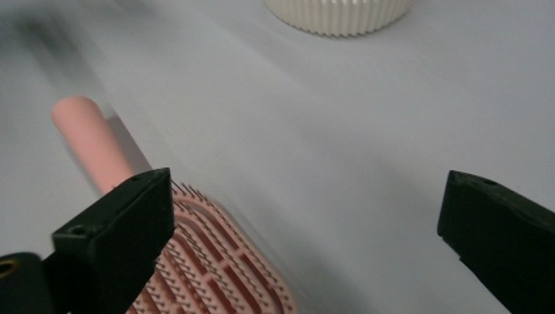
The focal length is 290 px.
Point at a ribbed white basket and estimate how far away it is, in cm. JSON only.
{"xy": [331, 17], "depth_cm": 22.3}
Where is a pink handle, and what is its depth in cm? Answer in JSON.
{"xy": [81, 124], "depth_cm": 18.5}
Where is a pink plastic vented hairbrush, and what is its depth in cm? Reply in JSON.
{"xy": [215, 278], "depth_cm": 13.9}
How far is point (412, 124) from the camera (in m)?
0.187
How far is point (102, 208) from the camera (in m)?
0.064
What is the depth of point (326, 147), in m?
0.185
